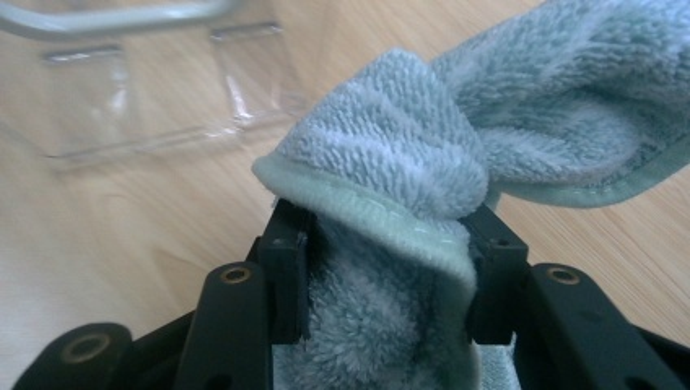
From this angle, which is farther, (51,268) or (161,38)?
(161,38)

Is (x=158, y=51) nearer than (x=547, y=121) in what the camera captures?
No

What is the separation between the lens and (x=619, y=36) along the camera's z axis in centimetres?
6.9

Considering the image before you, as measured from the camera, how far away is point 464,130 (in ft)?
0.262

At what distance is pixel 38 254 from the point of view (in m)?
0.174

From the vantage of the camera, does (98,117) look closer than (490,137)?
No

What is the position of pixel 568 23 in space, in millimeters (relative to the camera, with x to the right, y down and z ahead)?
(47, -36, 73)

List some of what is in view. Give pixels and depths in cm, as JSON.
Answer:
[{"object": "bunched grey-green towel", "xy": [456, 138], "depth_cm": 7.9}]

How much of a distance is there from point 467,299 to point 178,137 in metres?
0.190

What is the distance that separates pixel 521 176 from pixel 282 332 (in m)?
0.066

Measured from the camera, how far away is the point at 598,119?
0.078 meters

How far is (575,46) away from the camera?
72 mm

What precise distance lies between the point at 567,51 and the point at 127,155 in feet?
0.691

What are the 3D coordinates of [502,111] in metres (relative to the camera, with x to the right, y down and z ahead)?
(0.037, -0.020, 0.083)

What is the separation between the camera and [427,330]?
8.2 cm

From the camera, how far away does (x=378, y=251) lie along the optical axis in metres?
0.080

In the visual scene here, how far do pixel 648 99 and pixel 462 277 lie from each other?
0.053 m

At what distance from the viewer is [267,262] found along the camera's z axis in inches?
2.84
